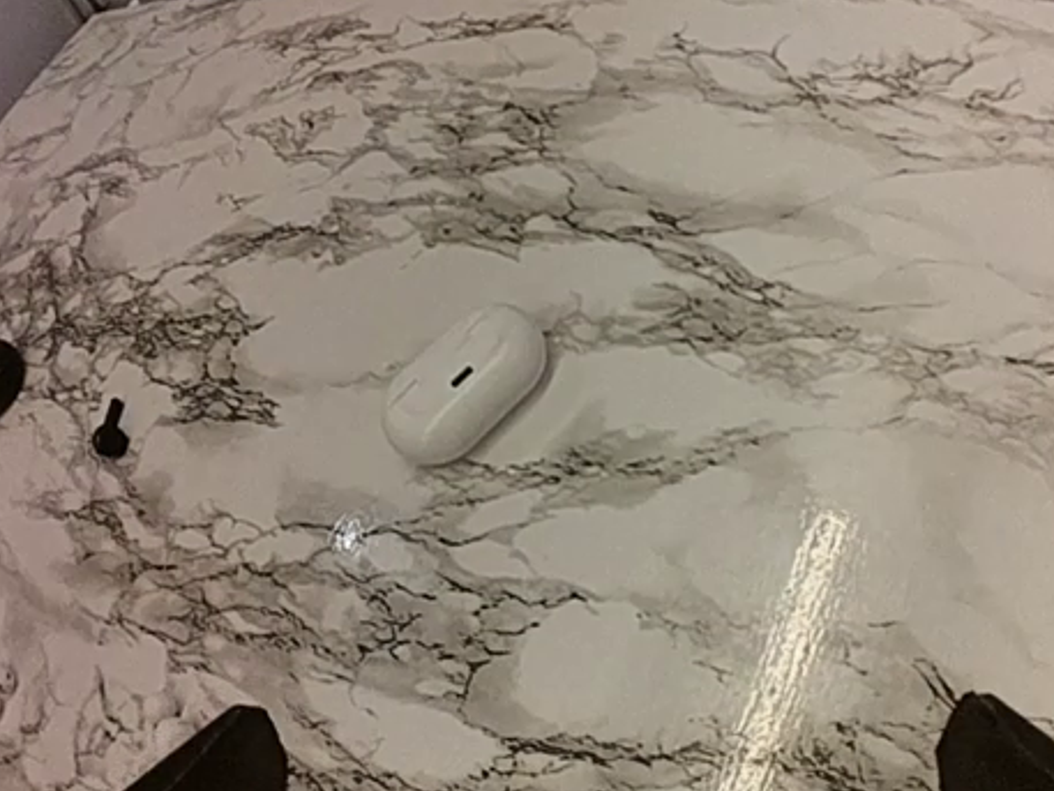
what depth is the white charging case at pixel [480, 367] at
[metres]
The white charging case at pixel [480, 367] sits about 0.270 metres away.

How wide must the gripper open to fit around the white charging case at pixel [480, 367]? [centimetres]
Roughly 3.6 centimetres.

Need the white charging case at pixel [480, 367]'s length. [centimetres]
That's around 6.4 centimetres.

